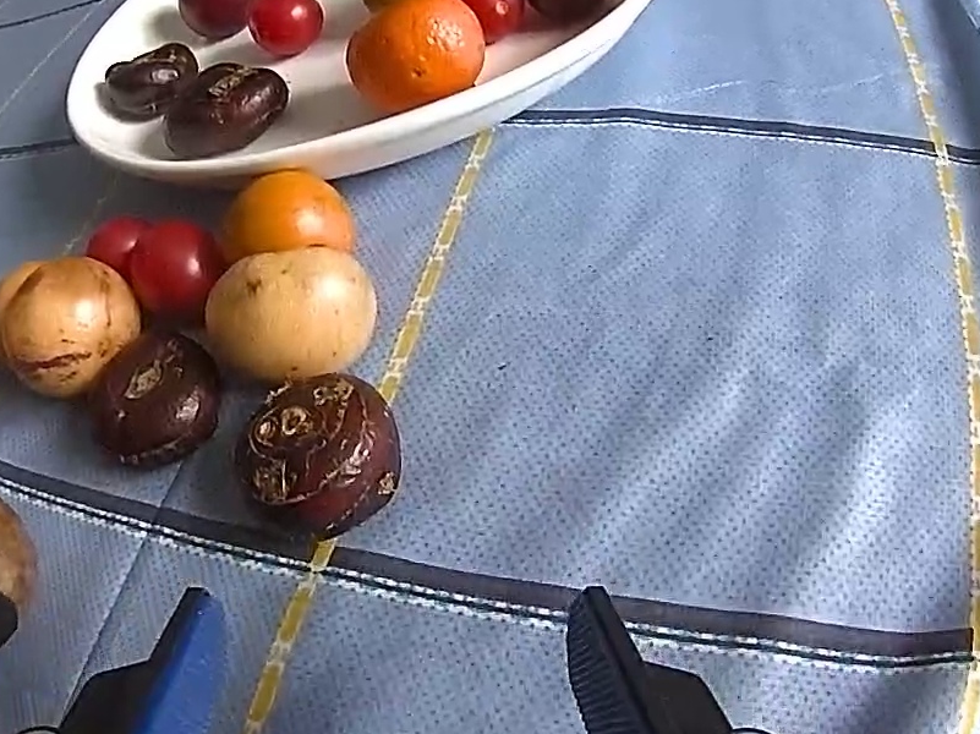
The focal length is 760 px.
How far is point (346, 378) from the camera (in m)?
0.18
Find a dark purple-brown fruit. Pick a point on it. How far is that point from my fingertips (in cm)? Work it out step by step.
Where the fingertips would meet: at (407, 621), depth ≈ 12.9 cm
Dark purple-brown fruit: at (317, 459), depth ≈ 17.0 cm
Forward = object depth - fingertip depth = 17.0 - 12.9 = 4.1 cm
Right of the fingertips ≈ -2.0 cm
Down from the fingertips ≈ -2.6 cm
Straight-line distance = √(forward² + right² + down²) = √(4.1² + (-2.0)² + (-2.6)²) = 5.3 cm
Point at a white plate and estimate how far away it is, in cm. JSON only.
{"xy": [365, 144], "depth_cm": 20.4}
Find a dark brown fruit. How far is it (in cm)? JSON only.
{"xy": [222, 107], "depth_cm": 24.8}
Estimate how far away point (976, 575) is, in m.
0.13
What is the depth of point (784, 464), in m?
0.16
